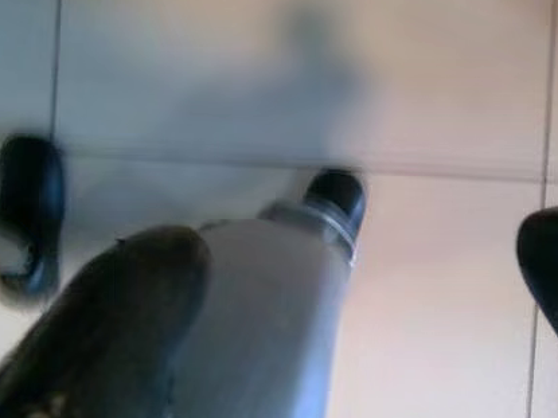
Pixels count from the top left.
(1) What is the distance between the camera and point column 404, row 155? In inches, please. Answer in a sentence.
Solution: It's 23.2 inches away.
(2) Estimate the distance from the camera to point column 408, row 98. In inches, please. Tell me briefly.
Solution: Estimated at 23.1 inches.
(3) Tell me the distance from the viewpoint to point column 359, row 58. In inches, please. Tell me briefly.
Solution: Roughly 23.1 inches from the viewpoint.
